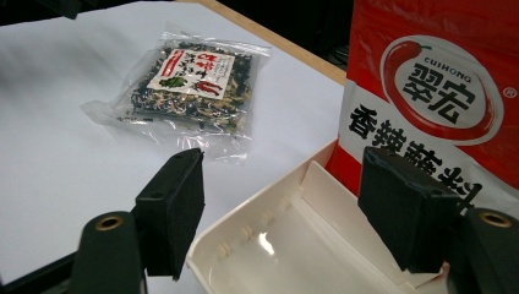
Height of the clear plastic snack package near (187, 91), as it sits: 0.025m
